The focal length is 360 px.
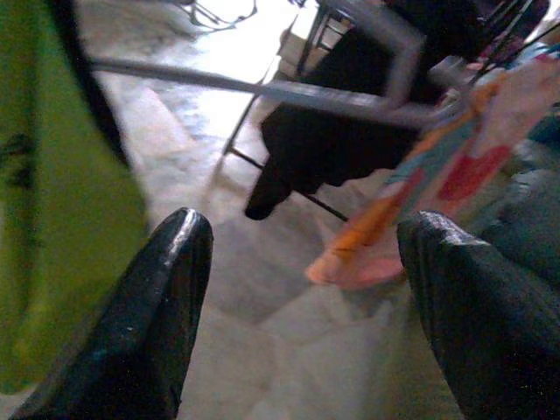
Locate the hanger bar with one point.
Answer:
(263, 87)

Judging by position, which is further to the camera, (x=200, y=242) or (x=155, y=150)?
(x=155, y=150)

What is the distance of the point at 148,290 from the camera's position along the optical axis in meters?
0.064

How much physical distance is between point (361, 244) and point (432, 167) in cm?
16.5

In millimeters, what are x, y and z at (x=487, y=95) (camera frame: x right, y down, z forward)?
(283, -149, 480)

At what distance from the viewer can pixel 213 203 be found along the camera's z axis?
41.03 inches

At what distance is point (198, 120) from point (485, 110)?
3.219 feet

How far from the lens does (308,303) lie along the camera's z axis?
951 mm

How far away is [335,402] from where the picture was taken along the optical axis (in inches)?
32.44

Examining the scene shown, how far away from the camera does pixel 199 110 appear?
130.3 cm

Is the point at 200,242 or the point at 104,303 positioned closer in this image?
the point at 104,303

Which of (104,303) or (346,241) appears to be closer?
(104,303)

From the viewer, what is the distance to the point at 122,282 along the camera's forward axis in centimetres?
6.6

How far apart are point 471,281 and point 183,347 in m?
0.062

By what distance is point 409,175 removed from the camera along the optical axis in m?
0.505

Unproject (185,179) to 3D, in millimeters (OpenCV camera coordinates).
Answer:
(-278, -77, 1057)

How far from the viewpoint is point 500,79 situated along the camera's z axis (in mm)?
472

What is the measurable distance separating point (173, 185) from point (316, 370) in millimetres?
624
